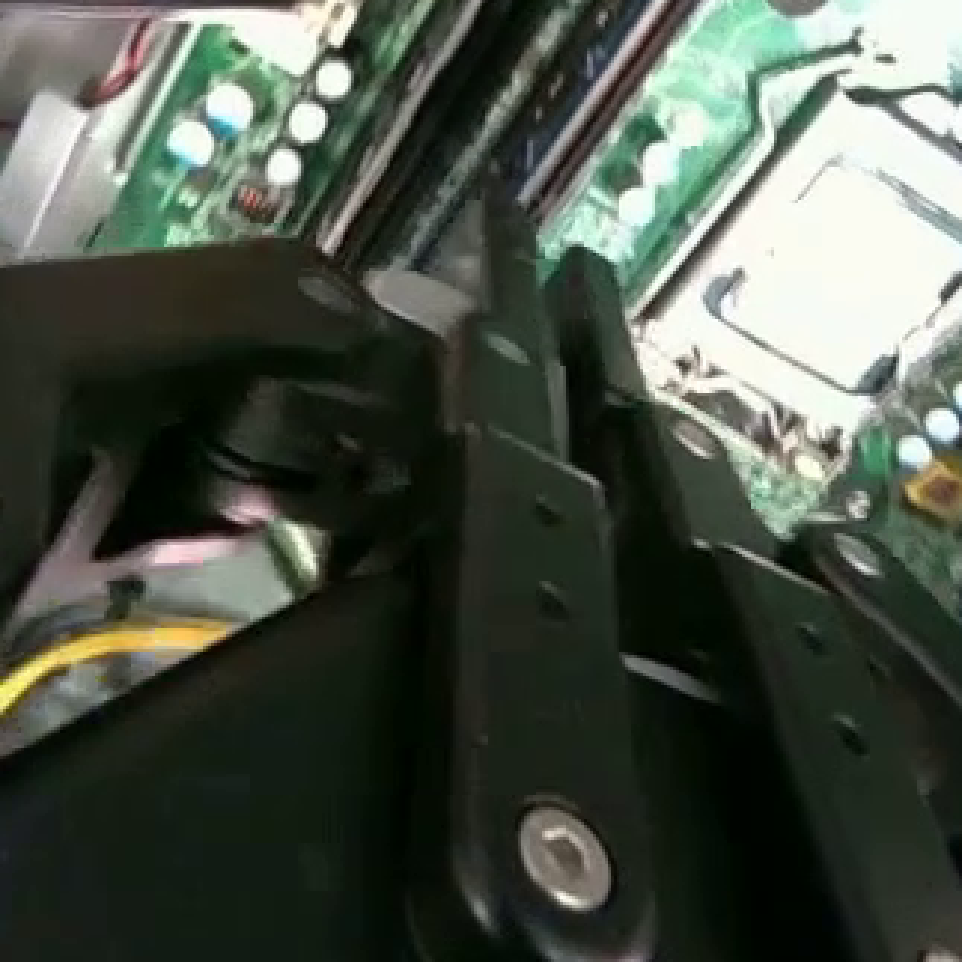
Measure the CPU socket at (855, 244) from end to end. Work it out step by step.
Real size ≈ 5.6 cm
Edges: (720, 380), (950, 150)
Size in pixels = √((950 − 720)² + (380 − 150)²) = 325 px
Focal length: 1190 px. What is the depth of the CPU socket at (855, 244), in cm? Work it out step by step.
Depth = focal length × real size ÷ size in pixels = 1190 × 5.6 ÷ 325 = 20.5 cm
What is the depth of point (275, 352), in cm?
10.6
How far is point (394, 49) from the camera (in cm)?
19.5
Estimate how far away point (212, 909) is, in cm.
6.0
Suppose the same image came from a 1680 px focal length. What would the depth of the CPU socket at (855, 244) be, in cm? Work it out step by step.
Depth = focal length × real size ÷ size in pixels = 1680 × 5.6 ÷ 325 = 28.9 cm
